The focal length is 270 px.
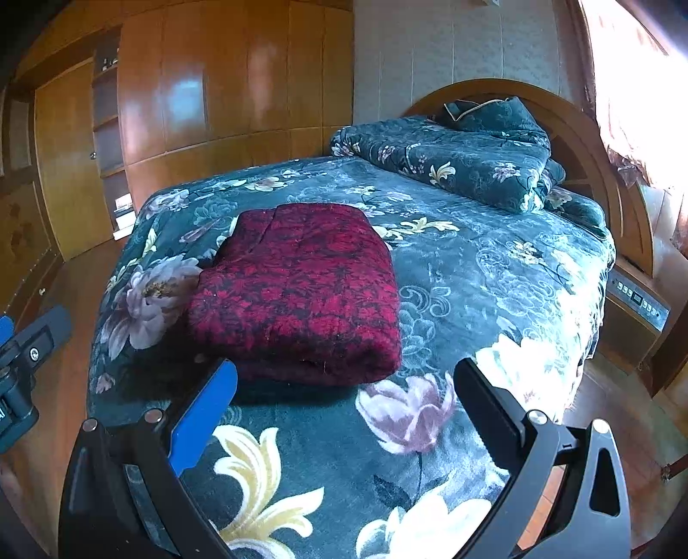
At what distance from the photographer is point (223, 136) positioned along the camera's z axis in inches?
67.66

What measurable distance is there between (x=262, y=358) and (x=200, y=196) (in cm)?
67.3

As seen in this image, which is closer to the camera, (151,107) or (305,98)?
(151,107)

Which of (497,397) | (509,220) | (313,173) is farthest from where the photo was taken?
(313,173)

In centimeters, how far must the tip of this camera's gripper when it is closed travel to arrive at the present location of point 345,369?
7.9

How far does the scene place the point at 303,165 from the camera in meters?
1.139

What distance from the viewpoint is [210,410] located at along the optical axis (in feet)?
0.266

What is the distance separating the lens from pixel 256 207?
0.628 m

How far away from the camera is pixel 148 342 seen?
0.250 meters

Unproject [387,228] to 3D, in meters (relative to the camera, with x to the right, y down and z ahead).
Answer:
(0.094, -0.125, 0.542)

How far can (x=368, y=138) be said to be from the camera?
1235 millimetres

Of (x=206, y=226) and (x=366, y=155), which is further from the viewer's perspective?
(x=366, y=155)

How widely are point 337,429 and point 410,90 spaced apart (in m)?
2.306

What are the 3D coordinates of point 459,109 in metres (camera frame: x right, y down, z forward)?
(0.681, -1.039, 1.171)

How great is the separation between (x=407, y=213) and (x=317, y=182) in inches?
15.02

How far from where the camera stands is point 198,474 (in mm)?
147

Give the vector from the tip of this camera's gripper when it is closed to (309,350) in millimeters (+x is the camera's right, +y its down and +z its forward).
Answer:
(-25, 9, 59)

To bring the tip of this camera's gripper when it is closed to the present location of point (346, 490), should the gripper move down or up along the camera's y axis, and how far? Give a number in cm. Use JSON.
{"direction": "down", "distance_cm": 11.2}

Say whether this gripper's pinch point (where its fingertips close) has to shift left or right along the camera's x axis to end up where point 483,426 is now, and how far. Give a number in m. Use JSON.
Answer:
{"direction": "right", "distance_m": 0.050}

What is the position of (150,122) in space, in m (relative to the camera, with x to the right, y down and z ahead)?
(-1.442, -1.243, 1.290)

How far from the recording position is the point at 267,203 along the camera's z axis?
65.6 centimetres

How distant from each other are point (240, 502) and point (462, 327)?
0.290 meters

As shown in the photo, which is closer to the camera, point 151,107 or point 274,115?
point 151,107

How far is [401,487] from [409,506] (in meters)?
0.017

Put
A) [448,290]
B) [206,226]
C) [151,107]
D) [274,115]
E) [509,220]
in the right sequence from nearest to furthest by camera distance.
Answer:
[448,290] < [206,226] < [509,220] < [151,107] < [274,115]

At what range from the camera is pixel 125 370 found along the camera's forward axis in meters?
0.212

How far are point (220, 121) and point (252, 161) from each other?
47.3 cm
